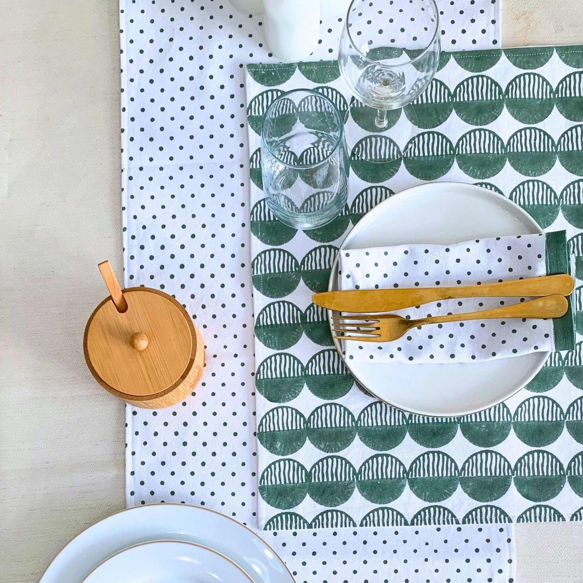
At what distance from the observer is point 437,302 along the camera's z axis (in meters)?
0.61

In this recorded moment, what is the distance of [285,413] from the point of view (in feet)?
2.10

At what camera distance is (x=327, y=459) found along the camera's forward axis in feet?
2.09

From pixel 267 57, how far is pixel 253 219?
17 centimetres

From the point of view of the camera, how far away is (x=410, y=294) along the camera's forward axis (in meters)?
0.60

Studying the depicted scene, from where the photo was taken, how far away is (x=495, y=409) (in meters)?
0.63

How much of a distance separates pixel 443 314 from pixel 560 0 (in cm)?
35

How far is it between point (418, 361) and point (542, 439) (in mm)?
151

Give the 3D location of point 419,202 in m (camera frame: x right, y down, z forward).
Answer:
(0.13, -0.09, 0.64)

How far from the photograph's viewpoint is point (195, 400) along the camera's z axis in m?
0.65

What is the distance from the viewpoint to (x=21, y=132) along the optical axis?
0.69 m

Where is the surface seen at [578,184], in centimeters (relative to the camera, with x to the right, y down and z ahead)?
(29, -11, 64)

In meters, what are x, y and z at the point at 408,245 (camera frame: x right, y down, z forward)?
(0.11, -0.04, 0.62)

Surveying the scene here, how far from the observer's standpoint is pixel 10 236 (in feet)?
2.25

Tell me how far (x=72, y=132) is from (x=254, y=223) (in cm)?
22

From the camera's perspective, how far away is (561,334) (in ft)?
1.92

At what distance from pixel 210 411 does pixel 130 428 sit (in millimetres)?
81

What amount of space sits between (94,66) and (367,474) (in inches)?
19.9
